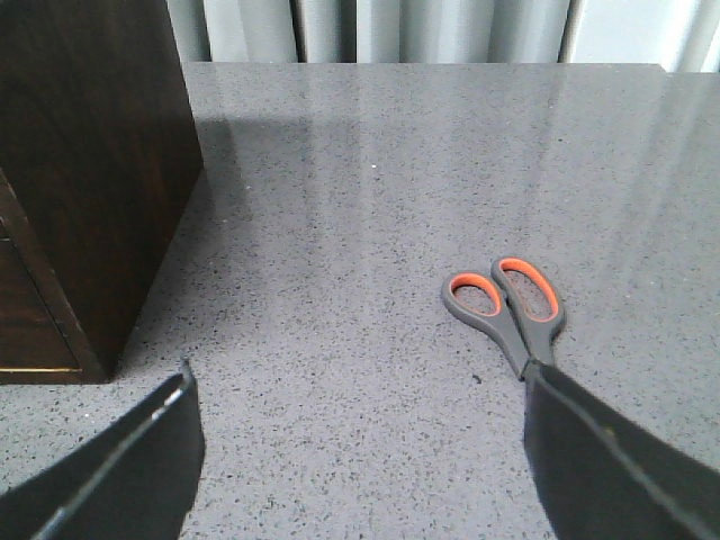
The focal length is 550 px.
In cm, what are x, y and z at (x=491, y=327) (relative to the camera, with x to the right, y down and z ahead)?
(8.2, 4.5, 35.7)

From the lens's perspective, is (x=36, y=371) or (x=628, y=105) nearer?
(x=36, y=371)

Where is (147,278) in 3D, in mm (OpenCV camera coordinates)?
(-153, 14, 391)

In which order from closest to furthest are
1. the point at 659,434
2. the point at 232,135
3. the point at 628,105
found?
the point at 659,434, the point at 232,135, the point at 628,105

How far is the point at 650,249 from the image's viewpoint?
16.79 inches

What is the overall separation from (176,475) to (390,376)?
251 mm

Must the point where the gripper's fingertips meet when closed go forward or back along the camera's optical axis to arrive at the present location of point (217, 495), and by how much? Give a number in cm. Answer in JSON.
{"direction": "forward", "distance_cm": 16.8}

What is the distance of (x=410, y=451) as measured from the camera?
30.2 cm

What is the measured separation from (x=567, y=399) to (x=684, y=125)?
585 mm

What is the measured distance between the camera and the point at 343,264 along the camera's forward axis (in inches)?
16.42

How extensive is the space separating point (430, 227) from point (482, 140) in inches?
6.12

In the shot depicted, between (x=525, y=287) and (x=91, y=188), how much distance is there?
0.288 m

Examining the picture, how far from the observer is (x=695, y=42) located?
2.165 ft

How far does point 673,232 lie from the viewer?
17.39 inches

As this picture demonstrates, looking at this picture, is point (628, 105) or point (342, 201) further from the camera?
point (628, 105)

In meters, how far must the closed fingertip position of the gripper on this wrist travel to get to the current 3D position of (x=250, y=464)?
0.207

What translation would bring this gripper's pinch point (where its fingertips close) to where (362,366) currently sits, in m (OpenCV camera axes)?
(-0.002, 0.036, 0.229)

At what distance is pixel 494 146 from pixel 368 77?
207 mm

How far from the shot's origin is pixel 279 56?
70.9 cm

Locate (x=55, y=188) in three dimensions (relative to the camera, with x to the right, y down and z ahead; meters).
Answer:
(-0.153, -0.034, 0.275)

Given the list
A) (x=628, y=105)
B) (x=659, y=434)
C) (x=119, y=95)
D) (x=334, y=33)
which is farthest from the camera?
(x=334, y=33)

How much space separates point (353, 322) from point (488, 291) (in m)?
0.097

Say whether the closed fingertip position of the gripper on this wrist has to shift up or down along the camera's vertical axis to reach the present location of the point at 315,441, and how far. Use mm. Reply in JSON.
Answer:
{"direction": "down", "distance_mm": 70}

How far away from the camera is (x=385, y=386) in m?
0.334

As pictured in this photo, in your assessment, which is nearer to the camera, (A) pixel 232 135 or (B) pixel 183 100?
(B) pixel 183 100

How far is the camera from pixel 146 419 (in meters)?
0.091

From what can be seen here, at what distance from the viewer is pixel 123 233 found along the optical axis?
35.0cm
